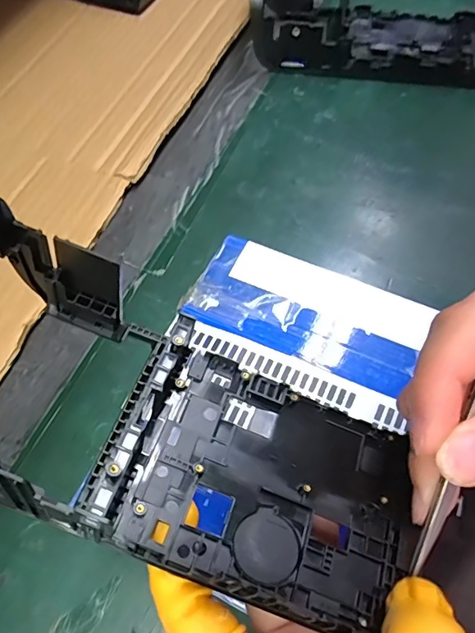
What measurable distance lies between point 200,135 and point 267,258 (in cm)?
12.5

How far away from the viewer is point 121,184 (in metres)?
0.322

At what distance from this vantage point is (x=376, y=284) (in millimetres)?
294

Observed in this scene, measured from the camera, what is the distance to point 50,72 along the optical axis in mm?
408

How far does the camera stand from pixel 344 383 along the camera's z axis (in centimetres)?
24.5

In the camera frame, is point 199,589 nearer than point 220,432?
Yes

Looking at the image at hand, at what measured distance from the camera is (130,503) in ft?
0.436

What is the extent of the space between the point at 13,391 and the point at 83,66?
0.289 m

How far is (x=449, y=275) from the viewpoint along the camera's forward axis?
30.1 centimetres

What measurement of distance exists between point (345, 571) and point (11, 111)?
0.397 meters

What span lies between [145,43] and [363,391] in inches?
13.53

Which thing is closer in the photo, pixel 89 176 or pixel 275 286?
pixel 275 286

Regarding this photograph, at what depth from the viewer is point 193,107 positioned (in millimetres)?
380

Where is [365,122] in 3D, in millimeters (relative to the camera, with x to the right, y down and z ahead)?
(93, -138, 381)

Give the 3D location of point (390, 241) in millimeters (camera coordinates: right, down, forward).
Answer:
(97, -43, 315)

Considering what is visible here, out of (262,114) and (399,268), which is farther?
(262,114)

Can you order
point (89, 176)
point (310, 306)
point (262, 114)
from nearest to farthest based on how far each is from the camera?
point (310, 306)
point (89, 176)
point (262, 114)

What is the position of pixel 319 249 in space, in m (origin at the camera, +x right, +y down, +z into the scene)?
(0.051, -0.038, 0.309)

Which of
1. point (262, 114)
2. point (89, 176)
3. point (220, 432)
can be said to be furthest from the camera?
point (262, 114)

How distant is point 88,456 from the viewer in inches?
9.04

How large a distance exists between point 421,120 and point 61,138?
0.267 m

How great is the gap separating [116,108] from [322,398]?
0.891 ft

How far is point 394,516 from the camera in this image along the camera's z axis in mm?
150
